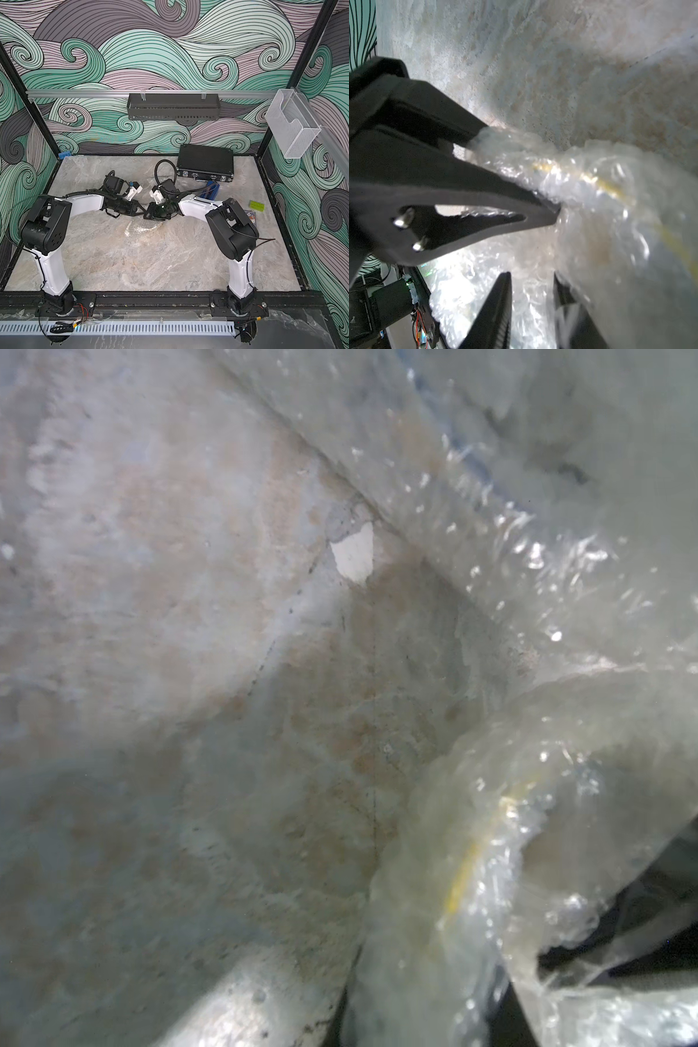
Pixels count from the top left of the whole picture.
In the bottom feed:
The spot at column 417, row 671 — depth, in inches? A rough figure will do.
5 inches
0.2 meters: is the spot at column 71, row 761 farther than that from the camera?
no
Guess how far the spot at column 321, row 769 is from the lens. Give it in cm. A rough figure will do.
12 centimeters
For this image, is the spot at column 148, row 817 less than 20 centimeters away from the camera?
yes
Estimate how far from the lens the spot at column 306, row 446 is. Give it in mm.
120 millimeters
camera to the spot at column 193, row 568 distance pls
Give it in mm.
106 millimeters
